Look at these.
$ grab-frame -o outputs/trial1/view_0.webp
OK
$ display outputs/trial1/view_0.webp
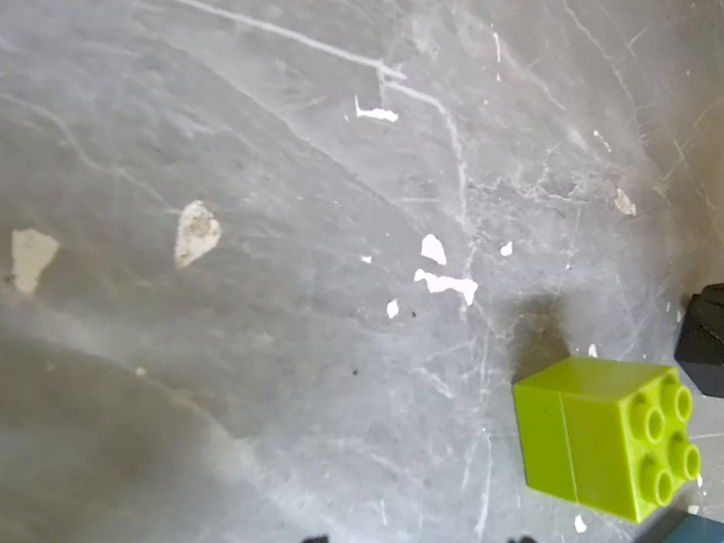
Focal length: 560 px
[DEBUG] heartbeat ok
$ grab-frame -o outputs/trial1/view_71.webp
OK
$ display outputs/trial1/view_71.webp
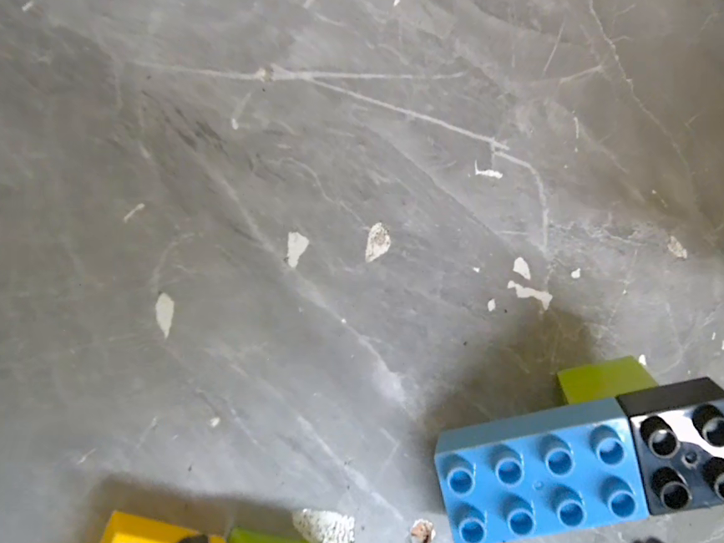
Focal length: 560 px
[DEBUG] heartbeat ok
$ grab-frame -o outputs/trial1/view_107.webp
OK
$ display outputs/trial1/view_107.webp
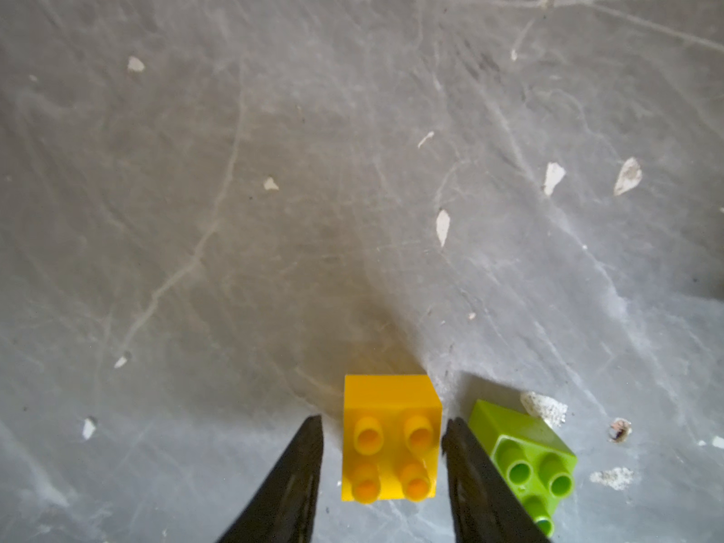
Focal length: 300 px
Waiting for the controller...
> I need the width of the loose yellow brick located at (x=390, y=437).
Around 30 millimetres
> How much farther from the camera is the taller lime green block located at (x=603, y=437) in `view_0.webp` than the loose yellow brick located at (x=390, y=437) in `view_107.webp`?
59 millimetres
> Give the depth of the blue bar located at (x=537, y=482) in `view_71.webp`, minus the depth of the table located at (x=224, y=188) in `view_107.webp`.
80 millimetres
